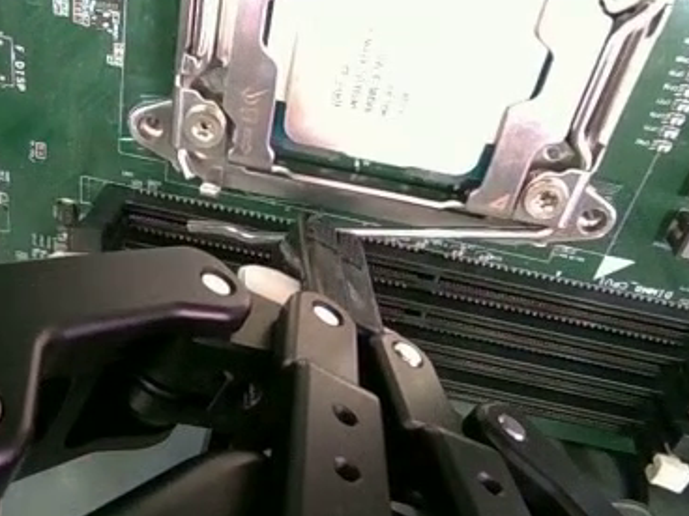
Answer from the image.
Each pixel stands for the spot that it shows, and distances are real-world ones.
The spot at pixel (401, 386) and the spot at pixel (487, 36) sit about 64 mm from each other.
Between the spot at pixel (474, 393) and the spot at pixel (401, 386), the greater distance from the camera belongs to the spot at pixel (474, 393).
Seen from the camera, the spot at pixel (487, 36) lies at a depth of 136 mm.
With the spot at pixel (435, 415) set to zero depth, the spot at pixel (392, 171) sits at 41 mm.
The range from the camera to the spot at pixel (188, 197) is 164 mm.
The straight-line distance between the spot at pixel (161, 189) and the spot at pixel (392, 171) is 51 mm.
In this image, the depth of the spot at pixel (161, 189) is roughly 164 mm.
